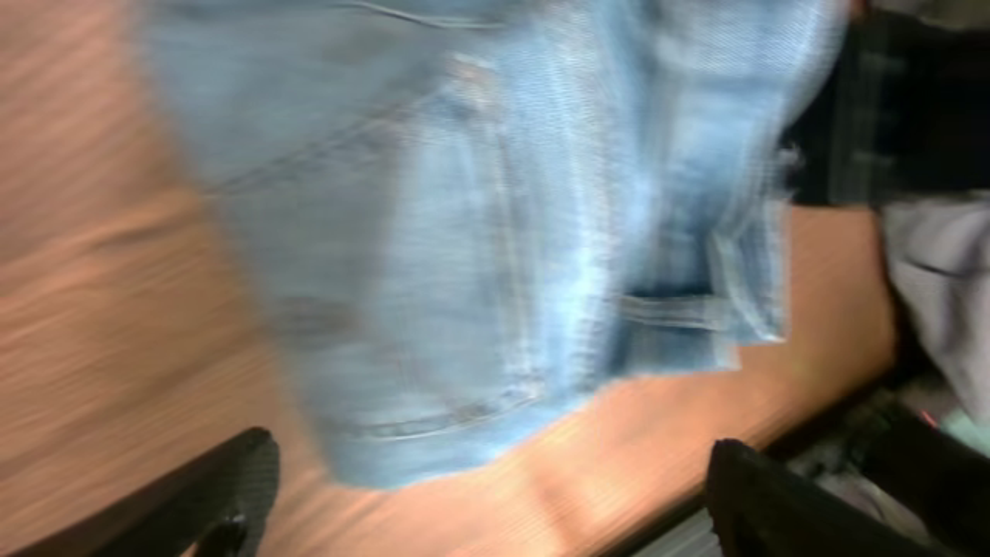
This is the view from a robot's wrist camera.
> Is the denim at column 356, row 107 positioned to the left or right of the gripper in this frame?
Left
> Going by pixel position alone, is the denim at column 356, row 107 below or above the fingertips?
Above
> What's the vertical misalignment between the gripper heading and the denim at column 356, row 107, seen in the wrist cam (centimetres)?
4.2 cm up
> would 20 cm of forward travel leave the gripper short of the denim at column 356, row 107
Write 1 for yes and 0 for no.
0
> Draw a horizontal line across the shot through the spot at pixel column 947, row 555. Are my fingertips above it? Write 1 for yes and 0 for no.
1
